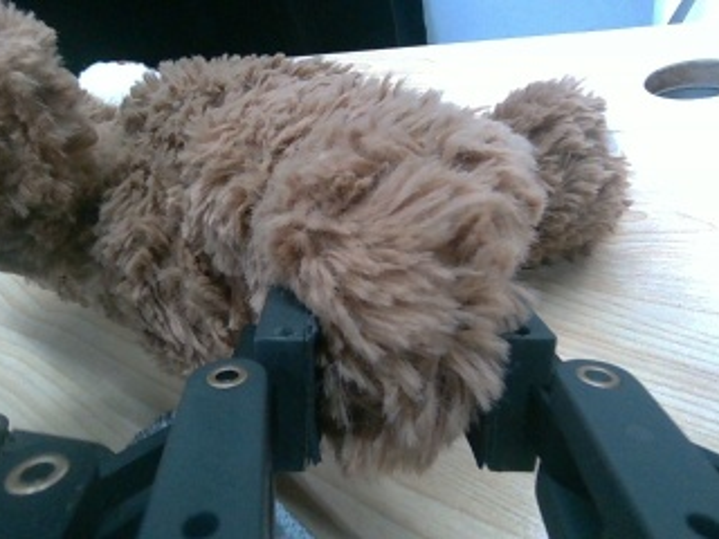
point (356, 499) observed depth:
0.160 m.
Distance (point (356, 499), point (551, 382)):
0.108 m.
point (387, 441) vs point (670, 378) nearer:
Point (387, 441).
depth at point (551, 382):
0.075 m.
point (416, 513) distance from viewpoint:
0.153 m.
